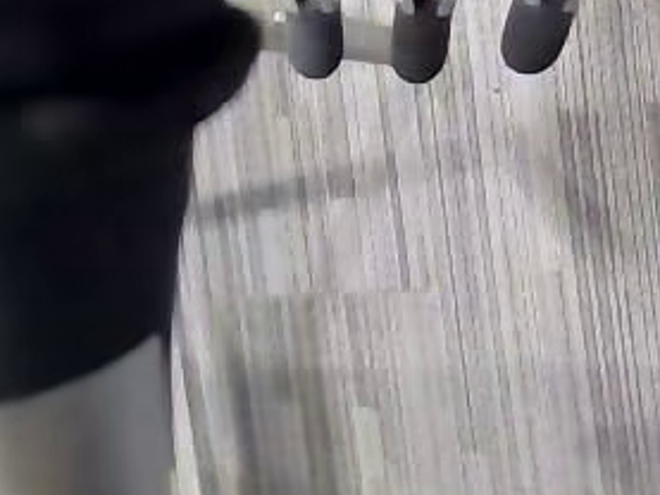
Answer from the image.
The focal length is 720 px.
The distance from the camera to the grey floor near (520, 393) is 26.8 in.
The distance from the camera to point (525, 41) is 7.9 in.
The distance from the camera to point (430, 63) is 8.2 in.
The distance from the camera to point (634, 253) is 23.7 in.
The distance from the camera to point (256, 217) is 32.6 in.
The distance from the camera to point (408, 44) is 7.5 in.
